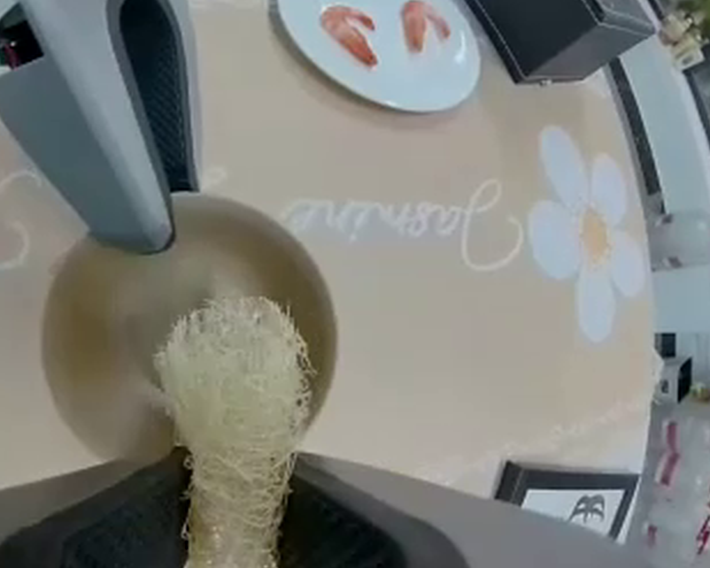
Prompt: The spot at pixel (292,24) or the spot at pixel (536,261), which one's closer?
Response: The nearer one is the spot at pixel (292,24).

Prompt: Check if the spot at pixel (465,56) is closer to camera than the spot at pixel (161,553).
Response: no

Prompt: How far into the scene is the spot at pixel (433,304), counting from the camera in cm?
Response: 22.4 centimetres from the camera.

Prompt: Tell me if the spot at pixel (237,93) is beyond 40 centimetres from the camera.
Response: no

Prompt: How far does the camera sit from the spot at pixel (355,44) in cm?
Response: Around 21.4 centimetres.

